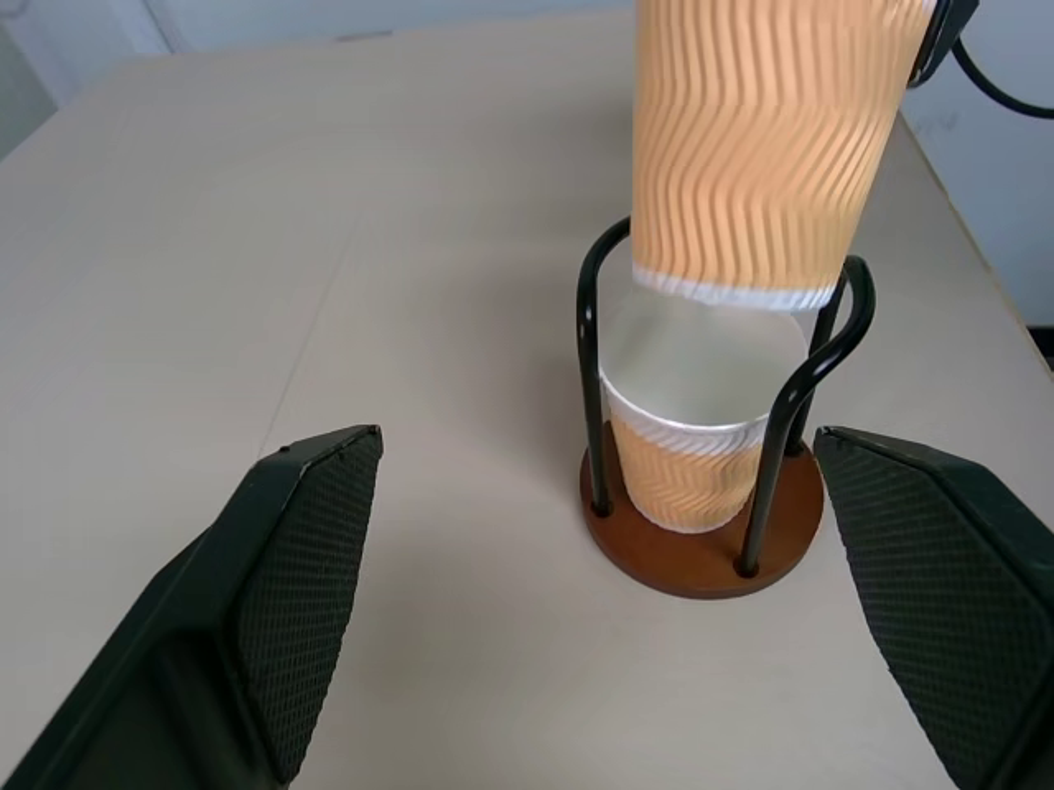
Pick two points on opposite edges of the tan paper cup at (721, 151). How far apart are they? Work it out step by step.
Actual span ~ 5.8 cm
Opposite edges: (635, 150), (880, 155)
Span in the image = sqrt((880 - 635)**2 + (155 - 150)**2) = 245 px
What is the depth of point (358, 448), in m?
0.09
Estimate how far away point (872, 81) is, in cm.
13.8
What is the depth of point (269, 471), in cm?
7.7
